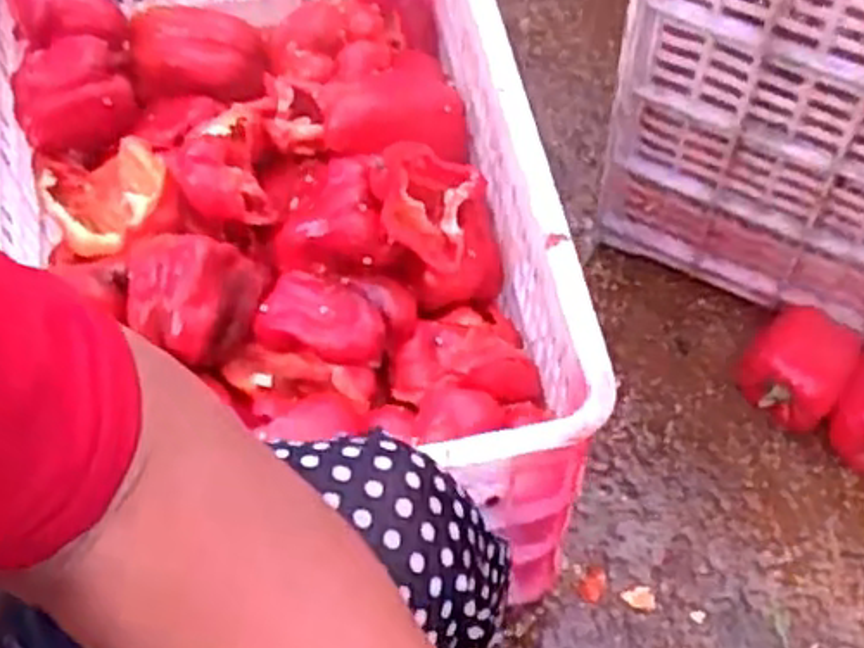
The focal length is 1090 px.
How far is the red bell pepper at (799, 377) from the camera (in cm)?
91.7
